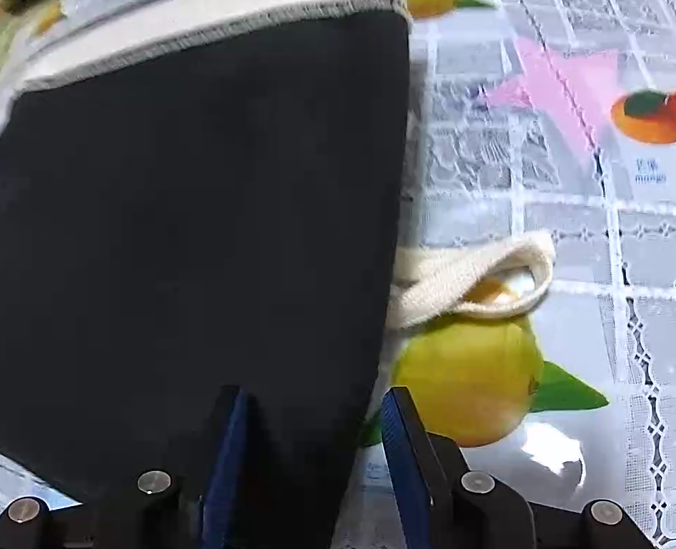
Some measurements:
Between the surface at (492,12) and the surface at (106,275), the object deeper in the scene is the surface at (492,12).
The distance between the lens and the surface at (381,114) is 15.1 centimetres.
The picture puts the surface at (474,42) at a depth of 22.2 centimetres.
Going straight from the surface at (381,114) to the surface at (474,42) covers 12.3 centimetres.
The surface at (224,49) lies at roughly 18.1 centimetres from the camera.
